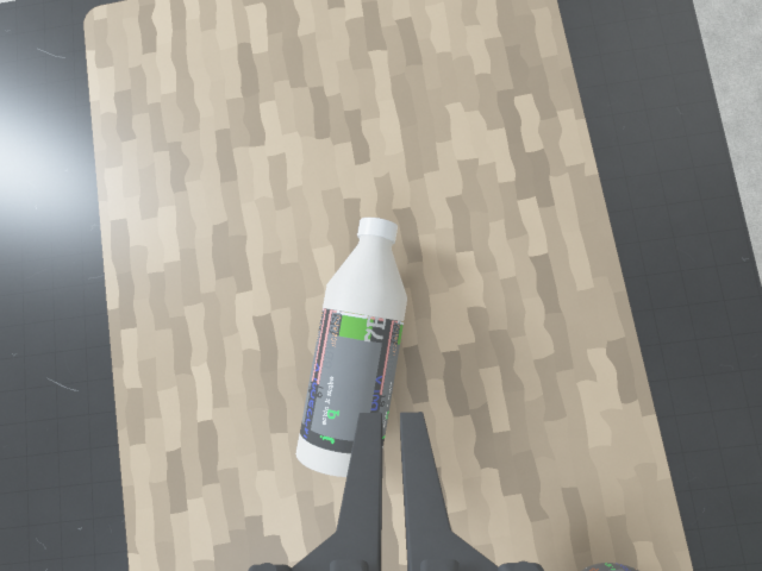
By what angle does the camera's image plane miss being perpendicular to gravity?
6 degrees
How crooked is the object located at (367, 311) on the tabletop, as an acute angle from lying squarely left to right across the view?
80 degrees
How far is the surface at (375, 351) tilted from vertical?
60 degrees
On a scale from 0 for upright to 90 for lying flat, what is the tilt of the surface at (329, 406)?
73 degrees
